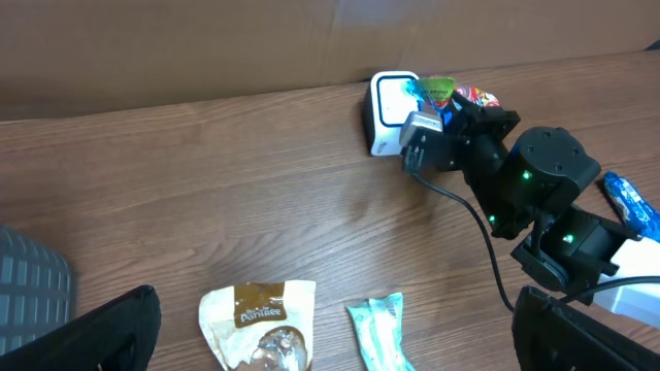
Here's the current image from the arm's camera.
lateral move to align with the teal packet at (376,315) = 6.4 centimeters right
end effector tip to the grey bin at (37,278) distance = 42.0 centimeters
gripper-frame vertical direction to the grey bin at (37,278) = down
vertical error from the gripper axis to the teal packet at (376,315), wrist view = 31.1 centimeters down
